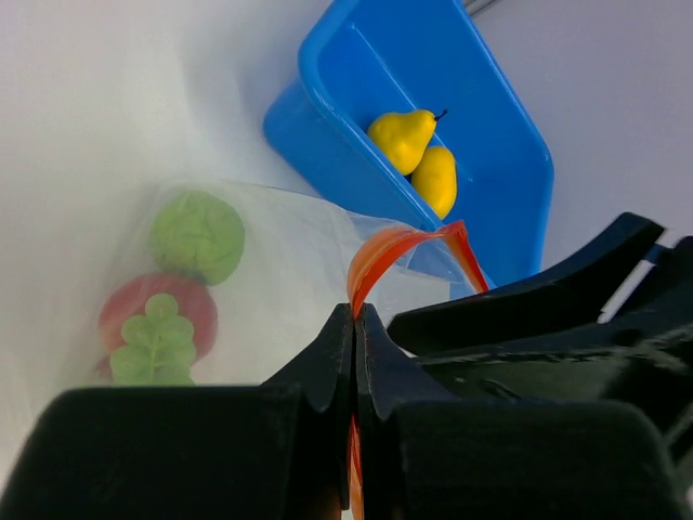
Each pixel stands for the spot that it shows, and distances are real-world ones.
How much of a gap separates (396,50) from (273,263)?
1.197 ft

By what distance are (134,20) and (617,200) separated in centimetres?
63.9

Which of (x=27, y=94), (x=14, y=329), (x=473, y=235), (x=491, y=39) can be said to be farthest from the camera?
(x=491, y=39)

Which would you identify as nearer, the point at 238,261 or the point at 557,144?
the point at 238,261

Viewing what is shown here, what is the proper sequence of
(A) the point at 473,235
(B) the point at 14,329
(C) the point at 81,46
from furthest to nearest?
(A) the point at 473,235 → (C) the point at 81,46 → (B) the point at 14,329

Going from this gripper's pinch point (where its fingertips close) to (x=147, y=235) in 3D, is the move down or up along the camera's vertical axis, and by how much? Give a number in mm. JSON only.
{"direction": "up", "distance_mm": 40}

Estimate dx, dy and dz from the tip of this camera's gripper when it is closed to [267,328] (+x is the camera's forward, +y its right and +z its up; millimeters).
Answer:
(244, -79, -44)

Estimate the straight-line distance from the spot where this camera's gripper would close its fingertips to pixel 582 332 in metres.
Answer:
0.075

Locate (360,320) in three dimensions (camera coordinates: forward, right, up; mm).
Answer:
(128, 2, -18)

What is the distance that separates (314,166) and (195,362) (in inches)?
8.56

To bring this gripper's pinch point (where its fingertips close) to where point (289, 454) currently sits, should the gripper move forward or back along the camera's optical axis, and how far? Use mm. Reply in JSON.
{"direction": "back", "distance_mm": 114}

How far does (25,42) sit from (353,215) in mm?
309

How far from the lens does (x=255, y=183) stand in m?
0.422

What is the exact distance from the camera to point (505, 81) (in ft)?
1.869

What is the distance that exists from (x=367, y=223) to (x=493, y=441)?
44.0 centimetres

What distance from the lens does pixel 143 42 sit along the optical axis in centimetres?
36.8

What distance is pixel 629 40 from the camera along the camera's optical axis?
582 mm

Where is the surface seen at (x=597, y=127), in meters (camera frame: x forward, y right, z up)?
(0.622, 0.364, 0.198)

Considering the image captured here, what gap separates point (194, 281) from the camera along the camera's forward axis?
0.338m

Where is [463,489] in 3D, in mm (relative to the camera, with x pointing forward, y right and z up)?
(30, 8, -16)

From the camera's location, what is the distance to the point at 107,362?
0.307m

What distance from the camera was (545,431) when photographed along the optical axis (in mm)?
32

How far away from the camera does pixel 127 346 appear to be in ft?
0.989

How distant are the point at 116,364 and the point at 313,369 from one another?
0.879ft

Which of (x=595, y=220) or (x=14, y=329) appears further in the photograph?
(x=595, y=220)

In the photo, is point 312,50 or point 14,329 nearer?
point 14,329

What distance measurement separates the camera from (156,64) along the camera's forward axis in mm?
373
